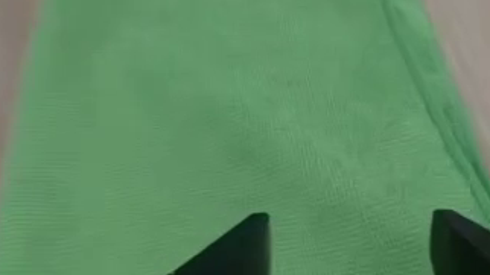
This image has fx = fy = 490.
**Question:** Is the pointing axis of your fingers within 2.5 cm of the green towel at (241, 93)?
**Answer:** No

